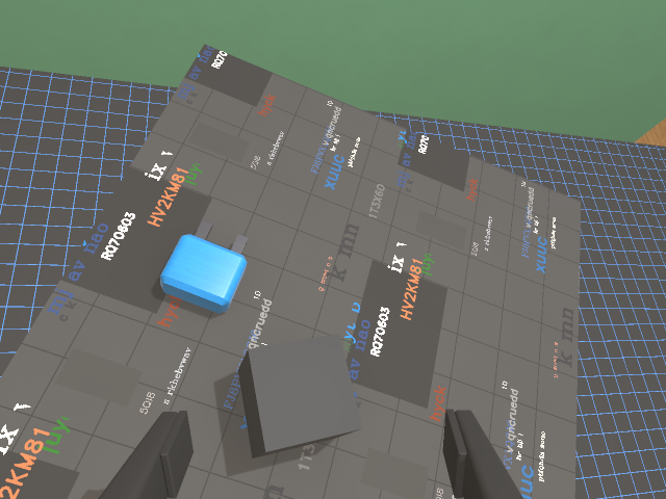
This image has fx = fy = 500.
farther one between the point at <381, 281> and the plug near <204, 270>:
the point at <381, 281>
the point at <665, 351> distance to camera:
36 cm
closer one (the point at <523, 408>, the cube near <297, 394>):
the cube near <297, 394>
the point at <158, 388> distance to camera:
26 cm
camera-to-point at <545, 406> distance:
31 cm
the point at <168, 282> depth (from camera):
26 cm
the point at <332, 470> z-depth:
26 cm
